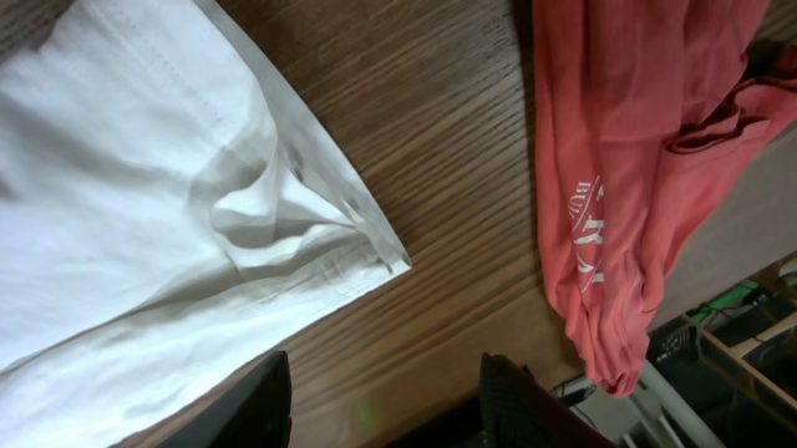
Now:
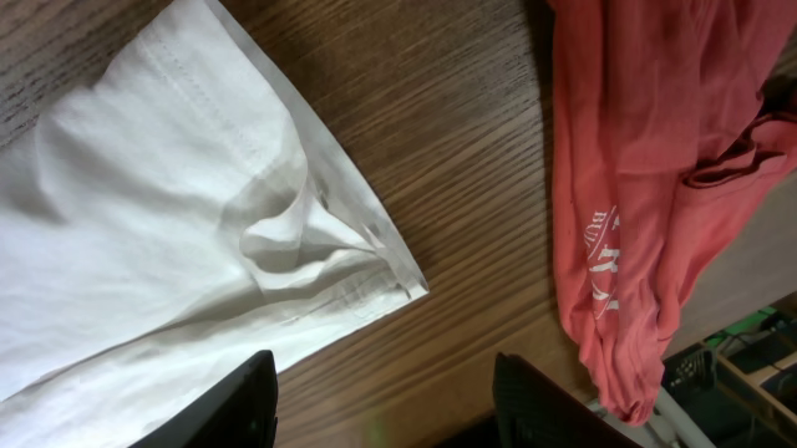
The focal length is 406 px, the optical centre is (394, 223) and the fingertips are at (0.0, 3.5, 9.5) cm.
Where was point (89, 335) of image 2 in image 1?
[58, 319]
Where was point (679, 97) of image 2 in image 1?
[662, 60]
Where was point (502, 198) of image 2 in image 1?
[484, 170]
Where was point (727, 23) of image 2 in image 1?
out of view
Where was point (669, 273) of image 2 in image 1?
[653, 243]
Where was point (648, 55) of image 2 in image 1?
[630, 13]
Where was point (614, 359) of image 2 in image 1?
[600, 331]
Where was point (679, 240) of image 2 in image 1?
[663, 209]
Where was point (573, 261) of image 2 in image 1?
[558, 234]
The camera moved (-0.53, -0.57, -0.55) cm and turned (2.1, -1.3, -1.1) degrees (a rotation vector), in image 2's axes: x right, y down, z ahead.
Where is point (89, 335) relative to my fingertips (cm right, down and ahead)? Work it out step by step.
Same point in image 1: (58, 319)
Lens distortion: small
Without the rotation = (58, 319) rotated by (-2.1, 1.3, 1.1) degrees = (68, 327)
Shift in x = 68 - 89 = -21 px
Pixels from centre = 68 - 394 = -326 px
Depth = (focal length * move right - pixels from centre * move ahead) / shift = (406 * (-0.53) - (-326) * (-0.55)) / (-21) = (-215.18 - 179.3) / (-21) = -394.48 / (-21) = 18.8 cm
Right of the camera: about -14.4 cm
Down from the camera: about 5.3 cm
From the fingertips = (right, down, depth) - fingertips = (-14.4, 5.3, 18.8) - (0.0, 3.5, 9.5) = (-14.4, 1.8, 9.3) cm
If I closed now, would that point be between the fingertips? no
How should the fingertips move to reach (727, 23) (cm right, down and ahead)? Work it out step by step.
Same point in image 1: out of view, so can't triangulate
Estimated depth: about 15.7 cm
Right of the camera: about 13.1 cm
Down from the camera: about -7.9 cm
From the fingertips = (right, down, depth) - fingertips = (13.1, -7.9, 15.7) - (0.0, 3.5, 9.5) = (13.1, -11.4, 6.2) cm
If I closed now, would that point be between the fingertips? no
